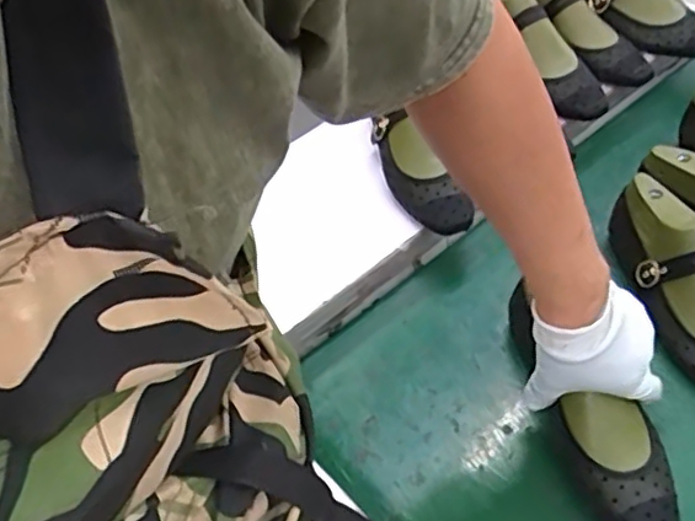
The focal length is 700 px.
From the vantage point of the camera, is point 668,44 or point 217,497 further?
point 668,44

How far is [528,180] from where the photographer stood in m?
0.48

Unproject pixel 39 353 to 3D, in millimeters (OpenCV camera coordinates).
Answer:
(-86, 26, 206)

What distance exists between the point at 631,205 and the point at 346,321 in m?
0.35

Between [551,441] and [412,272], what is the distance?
0.26 m

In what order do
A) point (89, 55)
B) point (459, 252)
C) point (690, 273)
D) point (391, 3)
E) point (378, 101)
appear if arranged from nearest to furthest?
point (89, 55), point (391, 3), point (378, 101), point (690, 273), point (459, 252)

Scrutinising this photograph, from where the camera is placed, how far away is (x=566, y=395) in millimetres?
608

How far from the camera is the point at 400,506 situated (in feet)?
2.09

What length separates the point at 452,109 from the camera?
473 millimetres

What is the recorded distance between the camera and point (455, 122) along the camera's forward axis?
1.568 ft

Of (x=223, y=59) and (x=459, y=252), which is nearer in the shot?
(x=223, y=59)

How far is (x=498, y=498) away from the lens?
61.9 centimetres

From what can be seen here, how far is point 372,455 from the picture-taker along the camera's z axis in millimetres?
662

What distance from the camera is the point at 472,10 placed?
1.343 feet

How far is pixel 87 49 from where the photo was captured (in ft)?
0.61

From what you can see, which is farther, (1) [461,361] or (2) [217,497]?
(1) [461,361]

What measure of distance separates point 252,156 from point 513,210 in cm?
26.5

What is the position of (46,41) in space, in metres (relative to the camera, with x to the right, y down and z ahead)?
(-0.076, -0.056, 0.187)

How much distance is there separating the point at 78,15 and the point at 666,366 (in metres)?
0.65

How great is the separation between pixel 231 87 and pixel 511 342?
0.55 metres

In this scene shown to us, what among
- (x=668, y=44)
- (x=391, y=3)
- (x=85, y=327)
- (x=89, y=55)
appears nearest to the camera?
(x=89, y=55)

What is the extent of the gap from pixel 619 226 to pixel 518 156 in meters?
0.36

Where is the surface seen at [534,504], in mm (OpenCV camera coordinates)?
(168, 219, 611)
